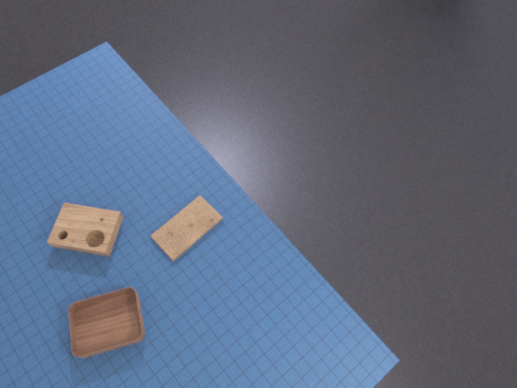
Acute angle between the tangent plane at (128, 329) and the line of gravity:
90°
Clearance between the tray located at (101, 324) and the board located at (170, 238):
11.9 cm
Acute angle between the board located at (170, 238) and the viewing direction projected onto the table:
44°
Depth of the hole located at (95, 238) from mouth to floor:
2.4 cm
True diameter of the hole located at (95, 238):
5.0 cm
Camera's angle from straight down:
27°
